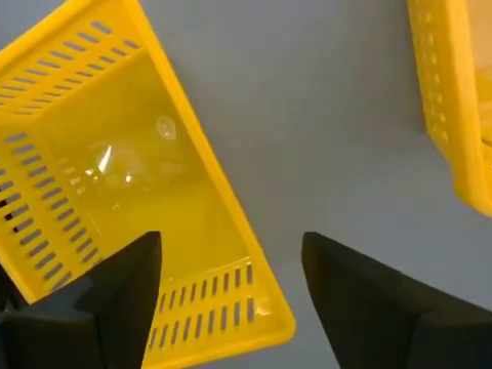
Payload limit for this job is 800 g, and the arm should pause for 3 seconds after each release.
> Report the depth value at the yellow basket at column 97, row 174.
23.7 centimetres
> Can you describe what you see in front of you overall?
I see a yellow plastic basket with slotted sides on a plain grey surface, and part of another yellow container at the upper right. The dark fingers of my gripper show at the bottom of the view.
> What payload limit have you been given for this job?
800 g
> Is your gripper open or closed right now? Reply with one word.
Open
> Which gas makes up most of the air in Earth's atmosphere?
Nitrogen
